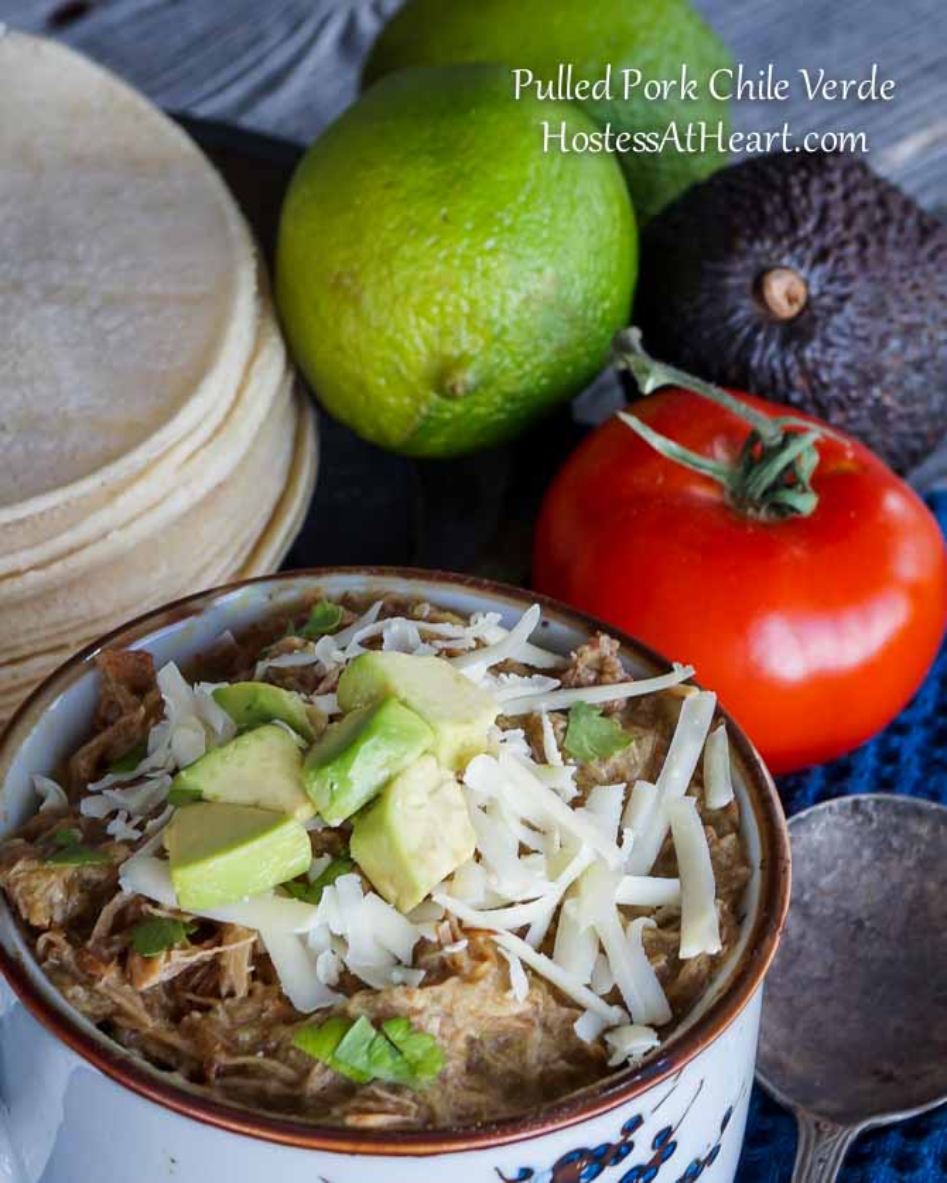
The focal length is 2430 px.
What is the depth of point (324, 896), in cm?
26.3
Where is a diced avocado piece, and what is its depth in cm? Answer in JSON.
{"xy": [426, 698], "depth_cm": 27.6}
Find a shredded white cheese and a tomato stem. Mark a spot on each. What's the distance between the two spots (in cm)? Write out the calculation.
Shredded white cheese: pixel (597, 693), depth ≈ 29.2 cm
Tomato stem: pixel (759, 455), depth ≈ 37.0 cm
Difference across the image ≈ 4.4 cm
Depth difference = 37.0 − 29.2 = 7.8 cm
Straight-line distance = √(difference across the image² + depth difference²) = √(4.4² + 7.8²) = 9.0 cm
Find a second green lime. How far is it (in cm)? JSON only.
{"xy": [453, 260], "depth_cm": 36.8}
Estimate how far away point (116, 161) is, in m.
0.395
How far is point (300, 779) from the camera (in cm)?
26.9
